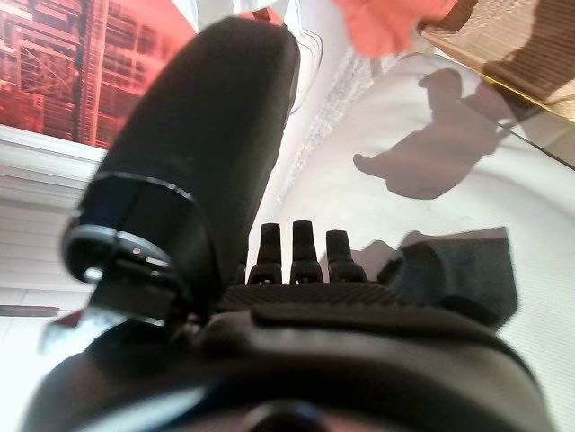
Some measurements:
The camera sees the black cloth at (458,271) at a depth of 24.5 centimeters.
The depth of the surface at (297,131) is 174.8 centimeters.
Measured from the camera, the farther of the surface at (446,288) and the surface at (314,61) is the surface at (314,61).
The distance from the black cloth at (458,271) to the surface at (433,251) is 2.7 centimeters.
The camera is separated from the surface at (481,308) by 22.5 centimeters.
Along the camera's viewing axis, the surface at (433,251) is 26.4 centimeters out.
Looking through the camera, the surface at (464,268) is about 24.5 centimeters away.
